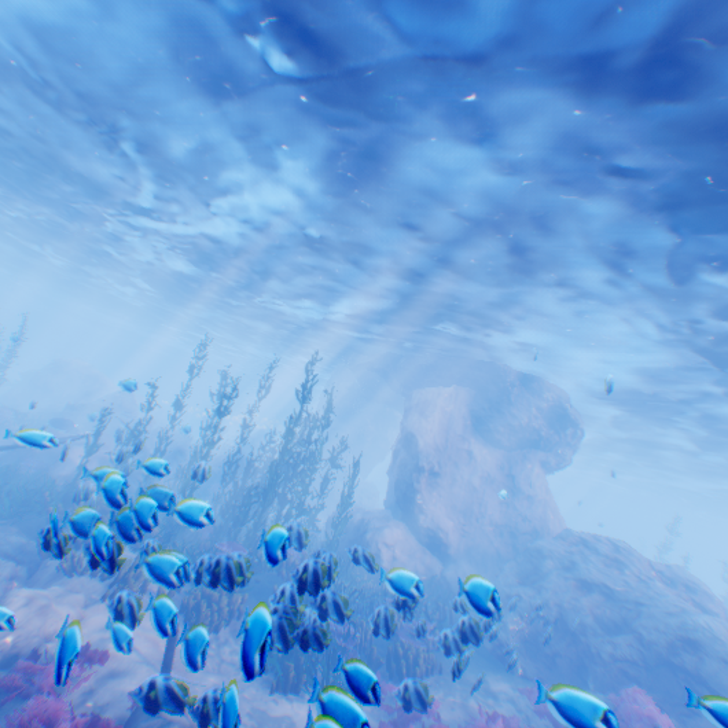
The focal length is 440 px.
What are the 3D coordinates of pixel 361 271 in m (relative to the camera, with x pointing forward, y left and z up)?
(18.42, 0.11, 3.93)

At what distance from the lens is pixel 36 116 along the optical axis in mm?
14358

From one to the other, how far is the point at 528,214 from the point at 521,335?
9111 mm

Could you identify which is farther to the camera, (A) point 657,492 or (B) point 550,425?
(A) point 657,492

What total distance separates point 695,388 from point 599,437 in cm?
1714

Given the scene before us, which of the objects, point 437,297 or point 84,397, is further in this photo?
point 84,397

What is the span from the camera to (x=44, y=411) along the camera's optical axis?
3135 cm

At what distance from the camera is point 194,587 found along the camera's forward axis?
490 inches

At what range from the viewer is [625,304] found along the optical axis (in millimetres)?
14411

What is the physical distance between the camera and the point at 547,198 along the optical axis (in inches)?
422

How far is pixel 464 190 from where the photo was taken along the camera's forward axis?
11360mm

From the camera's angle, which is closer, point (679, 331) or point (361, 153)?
point (361, 153)

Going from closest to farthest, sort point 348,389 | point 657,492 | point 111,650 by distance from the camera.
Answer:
point 111,650, point 348,389, point 657,492

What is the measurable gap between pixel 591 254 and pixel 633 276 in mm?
1559

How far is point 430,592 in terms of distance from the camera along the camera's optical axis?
727 inches

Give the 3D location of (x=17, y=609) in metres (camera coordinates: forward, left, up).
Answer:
(8.87, 7.06, -4.97)

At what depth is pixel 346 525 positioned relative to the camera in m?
20.5

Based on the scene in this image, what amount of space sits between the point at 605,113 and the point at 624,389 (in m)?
17.8

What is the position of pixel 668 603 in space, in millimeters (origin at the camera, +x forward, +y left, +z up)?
(14618, -9786, -7700)

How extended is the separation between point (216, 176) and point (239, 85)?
15.9 ft

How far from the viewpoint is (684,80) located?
7.10 metres

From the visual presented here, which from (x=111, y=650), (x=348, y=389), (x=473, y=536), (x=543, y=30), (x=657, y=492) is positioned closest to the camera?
(x=543, y=30)

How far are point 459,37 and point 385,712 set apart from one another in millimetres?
14439
